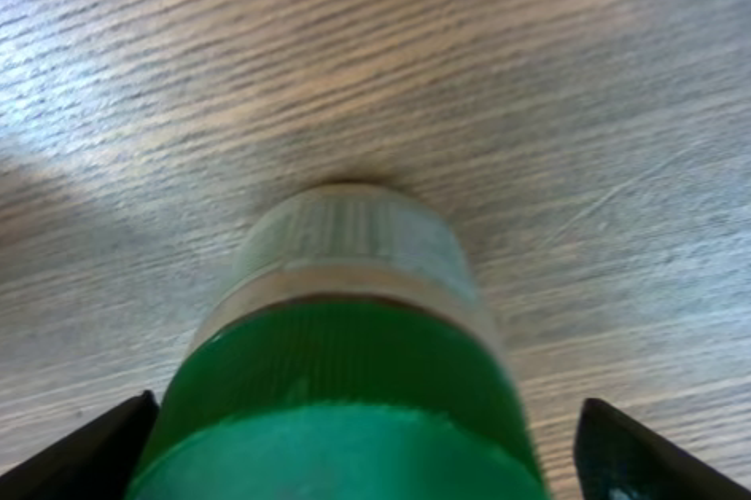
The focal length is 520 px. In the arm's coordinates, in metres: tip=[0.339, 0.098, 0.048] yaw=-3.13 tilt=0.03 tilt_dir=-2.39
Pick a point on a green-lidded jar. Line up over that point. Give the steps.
Green-lidded jar: pixel (342, 417)
Spot straight below the gripper: (363, 271)
Offset right in the picture: about -0.003 m
Offset up in the picture: about 0.026 m, ignoring height (the point only appears below the landing spot because of the viewpoint)
Picture right, in the arm's axes = (cos(yaw), sin(yaw)) = (cos(-3.13), sin(-3.13)) = (-1.000, -0.012)
Picture up, in the arm's axes = (-sin(yaw), cos(yaw)) = (0.012, -1.000)
Move = offset right * picture right + offset up * picture up = -0.003 * (-1.000, -0.012) + 0.026 * (0.012, -1.000) = (0.003, -0.026) m
New position = tip + move = (0.339, 0.098) + (0.003, -0.026) = (0.342, 0.072) m
Distance to move = sqrt(0.003^2 + (-0.026)^2) = 0.026 m
Lined up before the move (within 0.02 m)? 0.026 >= 0.02, so no
